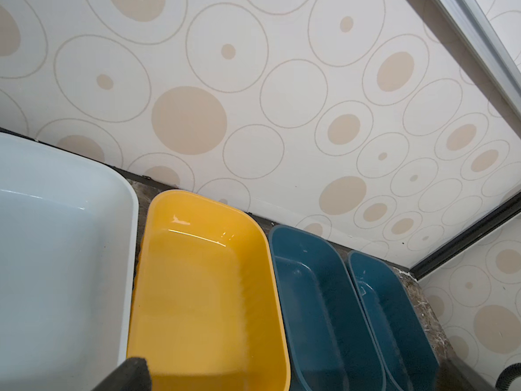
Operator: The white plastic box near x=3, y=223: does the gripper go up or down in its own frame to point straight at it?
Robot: down
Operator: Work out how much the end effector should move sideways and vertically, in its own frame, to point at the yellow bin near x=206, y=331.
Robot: left 98 mm, then down 195 mm
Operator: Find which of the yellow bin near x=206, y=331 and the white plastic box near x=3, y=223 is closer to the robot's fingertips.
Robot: yellow bin
